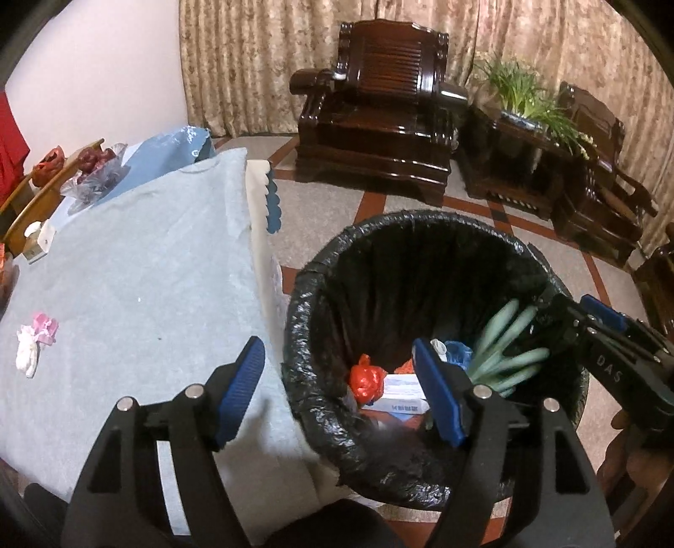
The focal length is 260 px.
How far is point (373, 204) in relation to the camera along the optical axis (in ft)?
4.056

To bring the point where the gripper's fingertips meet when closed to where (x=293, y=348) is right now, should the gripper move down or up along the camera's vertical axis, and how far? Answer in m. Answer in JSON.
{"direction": "down", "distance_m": 0.023}

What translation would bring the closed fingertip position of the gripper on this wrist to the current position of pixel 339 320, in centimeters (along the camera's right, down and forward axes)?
(0.0, 1.6, 16.9)

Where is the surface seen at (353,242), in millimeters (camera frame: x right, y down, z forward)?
(16, -37, 283)

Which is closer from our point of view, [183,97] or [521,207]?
[521,207]

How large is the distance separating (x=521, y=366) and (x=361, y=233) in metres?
0.269

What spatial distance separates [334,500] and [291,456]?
2.09 inches

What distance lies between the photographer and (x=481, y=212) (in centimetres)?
124.2

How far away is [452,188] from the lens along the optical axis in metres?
1.389

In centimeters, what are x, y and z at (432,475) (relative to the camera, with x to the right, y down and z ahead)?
(6.9, 14.8, 14.1)

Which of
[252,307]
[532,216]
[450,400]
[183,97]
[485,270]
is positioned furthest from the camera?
[183,97]

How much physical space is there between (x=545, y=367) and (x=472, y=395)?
279 mm

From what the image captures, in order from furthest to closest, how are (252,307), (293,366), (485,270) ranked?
(485,270)
(252,307)
(293,366)

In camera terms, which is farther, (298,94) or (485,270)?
(298,94)

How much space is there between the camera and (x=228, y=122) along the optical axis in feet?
6.284

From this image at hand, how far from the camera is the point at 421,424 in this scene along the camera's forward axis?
0.344m

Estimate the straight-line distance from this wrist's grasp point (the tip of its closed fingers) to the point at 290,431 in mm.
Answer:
105

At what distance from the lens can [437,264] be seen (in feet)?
1.140

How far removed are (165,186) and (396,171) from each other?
104.7 cm

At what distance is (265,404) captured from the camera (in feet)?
0.617

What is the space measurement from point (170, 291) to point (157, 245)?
0.109 m

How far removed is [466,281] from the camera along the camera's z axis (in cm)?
35.0

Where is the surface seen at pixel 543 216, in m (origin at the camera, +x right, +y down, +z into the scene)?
(1.318, -0.392, 1.257)

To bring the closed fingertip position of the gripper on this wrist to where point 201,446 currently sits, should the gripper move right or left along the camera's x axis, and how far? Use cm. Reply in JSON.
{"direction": "left", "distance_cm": 3.5}

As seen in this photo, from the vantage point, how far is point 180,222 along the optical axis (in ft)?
1.145

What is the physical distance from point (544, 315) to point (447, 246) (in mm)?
165

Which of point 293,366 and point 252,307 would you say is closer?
point 293,366
